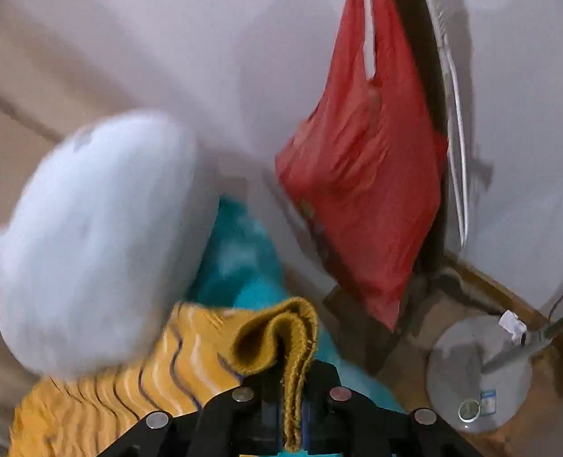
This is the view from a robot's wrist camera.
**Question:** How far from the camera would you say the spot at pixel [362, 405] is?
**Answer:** I'd estimate 5.9 centimeters.

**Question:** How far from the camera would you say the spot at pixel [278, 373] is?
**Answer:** I'd estimate 7.9 centimeters.

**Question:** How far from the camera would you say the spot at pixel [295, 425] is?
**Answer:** I'd estimate 6.4 centimeters.

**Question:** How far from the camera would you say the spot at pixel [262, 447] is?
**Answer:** I'd estimate 5.4 centimeters.

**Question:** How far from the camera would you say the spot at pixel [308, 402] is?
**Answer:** I'd estimate 6.6 centimeters.

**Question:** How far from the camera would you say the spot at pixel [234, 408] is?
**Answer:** I'd estimate 6.0 centimeters.

